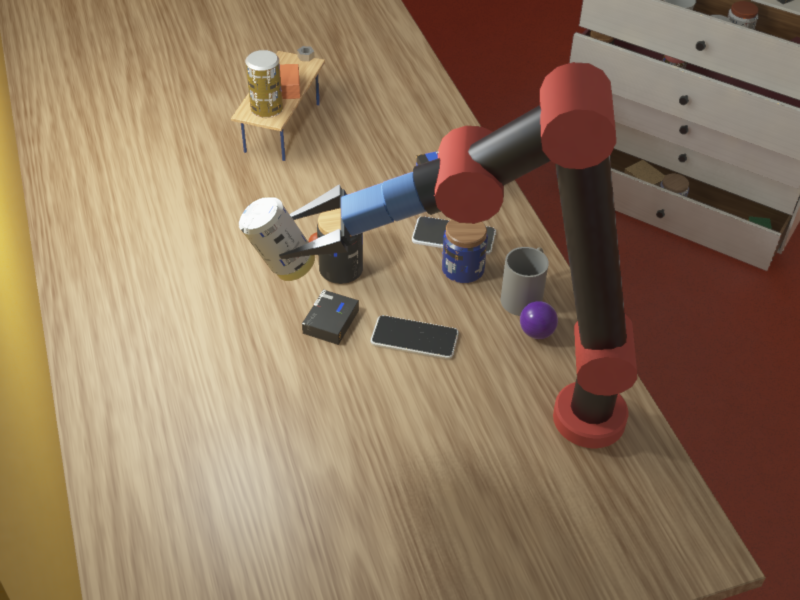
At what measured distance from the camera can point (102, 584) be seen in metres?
1.55

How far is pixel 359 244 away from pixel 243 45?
828mm

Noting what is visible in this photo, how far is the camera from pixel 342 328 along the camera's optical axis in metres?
1.87

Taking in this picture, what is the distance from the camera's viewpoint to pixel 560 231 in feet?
11.26

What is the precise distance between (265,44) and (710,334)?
1.55 meters

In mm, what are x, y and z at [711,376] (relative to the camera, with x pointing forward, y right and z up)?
(3023, 883, -217)

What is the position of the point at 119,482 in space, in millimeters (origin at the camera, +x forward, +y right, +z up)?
(1669, -439, -286)

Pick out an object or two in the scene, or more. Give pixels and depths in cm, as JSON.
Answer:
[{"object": "can", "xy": [264, 84], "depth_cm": 208.9}, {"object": "jar", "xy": [275, 238], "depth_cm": 147.8}]

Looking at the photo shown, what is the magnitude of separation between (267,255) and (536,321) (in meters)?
0.55

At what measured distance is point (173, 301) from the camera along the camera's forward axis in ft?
6.36

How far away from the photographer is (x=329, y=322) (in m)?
1.87

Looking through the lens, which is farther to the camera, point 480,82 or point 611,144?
point 480,82

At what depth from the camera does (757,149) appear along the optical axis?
3081mm

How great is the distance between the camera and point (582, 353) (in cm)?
161.1

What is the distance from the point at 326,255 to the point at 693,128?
5.387 feet

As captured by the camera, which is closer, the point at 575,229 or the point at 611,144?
the point at 611,144

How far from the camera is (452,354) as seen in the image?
72.97 inches

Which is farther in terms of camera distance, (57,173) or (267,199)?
(57,173)
